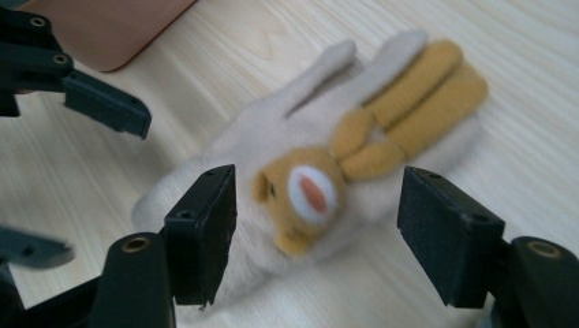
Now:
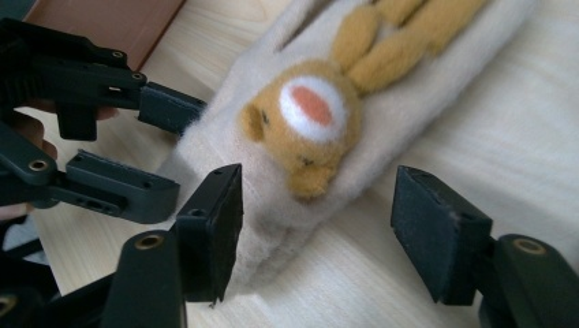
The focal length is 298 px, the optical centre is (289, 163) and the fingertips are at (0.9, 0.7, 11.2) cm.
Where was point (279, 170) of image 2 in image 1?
[273, 228]
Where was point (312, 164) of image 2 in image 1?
[301, 234]
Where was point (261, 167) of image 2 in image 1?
[257, 221]
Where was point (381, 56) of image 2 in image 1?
[368, 159]
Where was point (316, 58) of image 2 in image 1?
[319, 144]
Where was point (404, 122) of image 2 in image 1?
[373, 211]
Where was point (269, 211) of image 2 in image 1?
[257, 257]
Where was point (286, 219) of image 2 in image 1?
[269, 266]
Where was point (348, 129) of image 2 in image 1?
[335, 215]
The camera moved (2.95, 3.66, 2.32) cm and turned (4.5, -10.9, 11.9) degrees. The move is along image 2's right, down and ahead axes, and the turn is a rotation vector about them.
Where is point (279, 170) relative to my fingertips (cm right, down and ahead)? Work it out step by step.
Match in image 1: (273, 228)
Lens distortion: small
Corrected for the turn = (273, 228) rotated by (-4.5, 10.9, -11.9) degrees = (347, 250)
Parallax in y = 250 - 170 = 80 px
Pixels from centre = 250 - 163 = 87 px
Depth = (focal length * move down - pixels from centre * move ahead) / parallax = (298 * 3.66 - 87 * 2.32) / 80 = (1090.68 - 201.84) / 80 = 888.84 / 80 = 11.1 cm
Right of the camera = (x - centre x) * depth / focal length = (279 - 289) * 11.1 / 298 = -0.4 cm
Down from the camera = (y - centre y) * depth / focal length = (170 - 163) * 11.1 / 298 = 0.3 cm
Offset = (right, down, depth) - fingertips = (-0.4, 0.3, 11.1) - (0.9, 0.7, 11.2) = (-1.3, -0.4, -0.1) cm
If I closed now, would that point be between the fingertips? yes
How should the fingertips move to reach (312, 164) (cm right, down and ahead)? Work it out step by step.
Match in image 1: (301, 234)
Lens distortion: small
Corrected for the turn = (301, 234) rotated by (-4.5, 10.9, -11.9) degrees = (377, 251)
Parallax in y = 251 - 164 = 87 px
Pixels from centre = 251 - 163 = 88 px
Depth = (focal length * move down - pixels from centre * move ahead) / parallax = (298 * 3.66 - 88 * 2.32) / 87 = (1090.68 - 204.16) / 87 = 886.52 / 87 = 10.2 cm
Right of the camera = (x - centre x) * depth / focal length = (312 - 289) * 10.2 / 298 = 0.8 cm
Down from the camera = (y - centre y) * depth / focal length = (164 - 163) * 10.2 / 298 = 0.0 cm
Offset = (right, down, depth) - fingertips = (0.8, 0.0, 10.2) - (0.9, 0.7, 11.2) = (-0.1, -0.7, -1.0) cm
If I closed now, would that point be between the fingertips? yes
